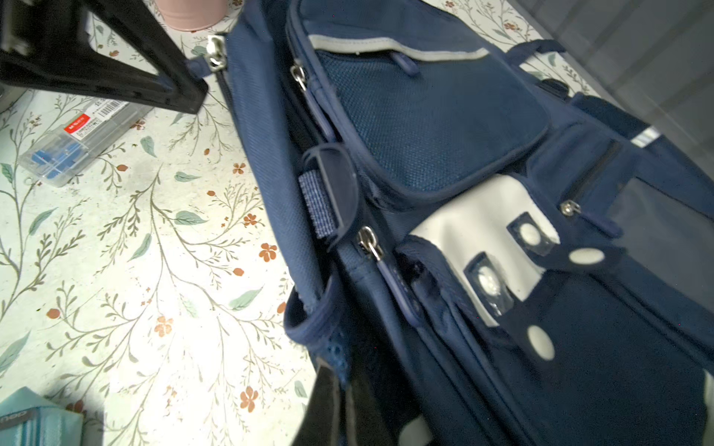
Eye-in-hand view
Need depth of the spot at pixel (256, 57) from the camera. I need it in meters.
0.116

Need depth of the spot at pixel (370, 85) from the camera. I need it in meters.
0.143

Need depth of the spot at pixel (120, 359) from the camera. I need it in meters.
0.193

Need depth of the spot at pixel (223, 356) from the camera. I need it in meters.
0.196

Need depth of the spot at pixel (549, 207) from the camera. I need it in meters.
0.181

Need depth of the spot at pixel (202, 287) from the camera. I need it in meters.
0.215

